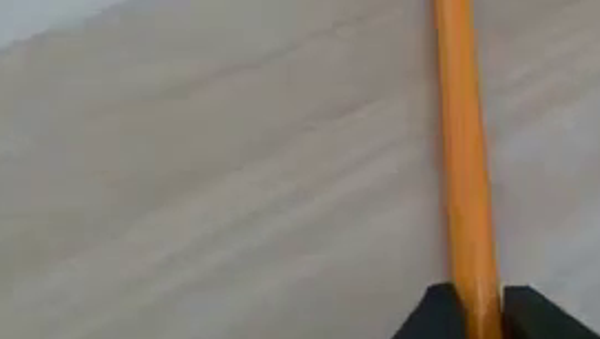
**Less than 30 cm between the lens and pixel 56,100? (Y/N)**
Y

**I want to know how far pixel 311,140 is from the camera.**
11.1 cm

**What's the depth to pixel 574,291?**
9.7 cm

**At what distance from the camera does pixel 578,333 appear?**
8.3 cm

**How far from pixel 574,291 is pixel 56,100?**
8.3 cm

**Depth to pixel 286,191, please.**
10.7 cm

